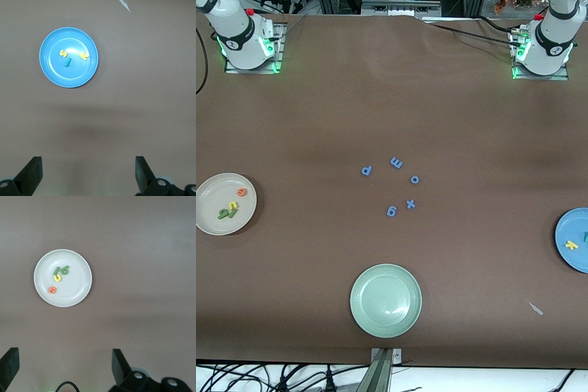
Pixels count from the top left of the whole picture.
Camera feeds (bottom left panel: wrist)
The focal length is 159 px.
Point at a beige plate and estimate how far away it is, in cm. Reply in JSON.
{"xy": [76, 288], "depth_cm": 57.0}
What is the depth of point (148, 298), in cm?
58.5
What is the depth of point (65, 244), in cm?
54.1
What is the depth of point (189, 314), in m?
0.599
